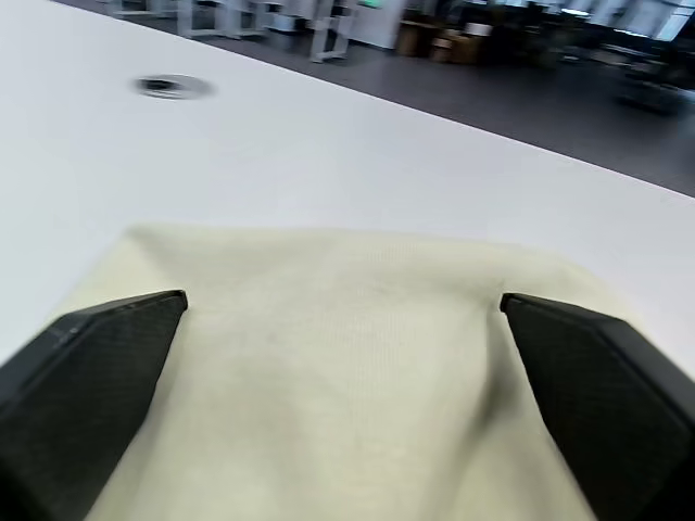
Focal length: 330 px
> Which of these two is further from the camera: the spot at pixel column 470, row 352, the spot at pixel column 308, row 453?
The spot at pixel column 470, row 352
